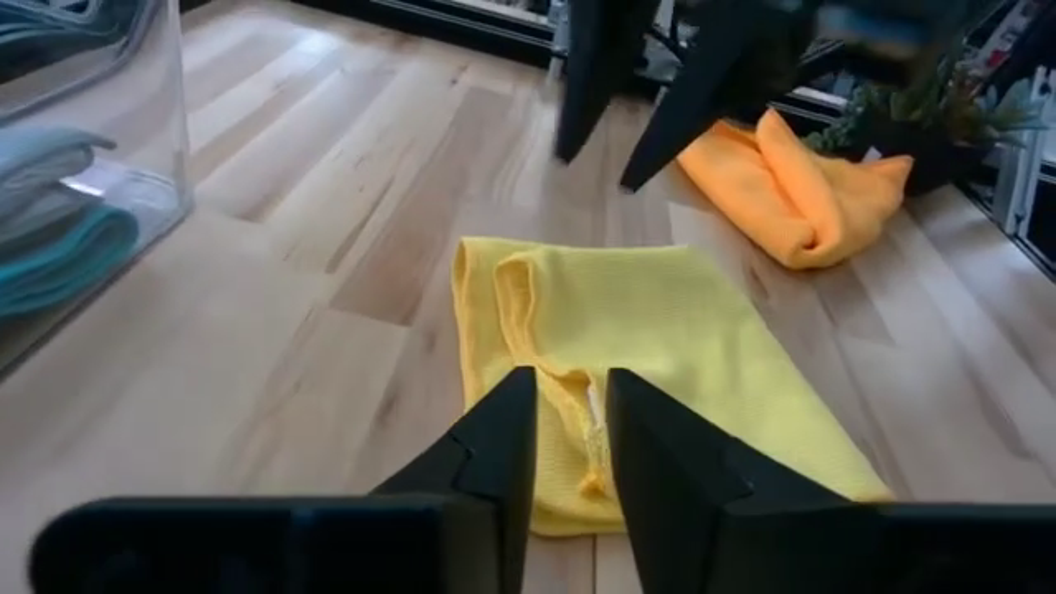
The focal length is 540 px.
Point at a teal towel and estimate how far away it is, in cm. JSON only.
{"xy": [63, 256], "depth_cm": 19.7}
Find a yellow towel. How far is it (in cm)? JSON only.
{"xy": [570, 311], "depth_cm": 23.8}
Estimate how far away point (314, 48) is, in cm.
44.0
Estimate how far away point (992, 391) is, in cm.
29.2
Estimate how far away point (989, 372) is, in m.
0.306
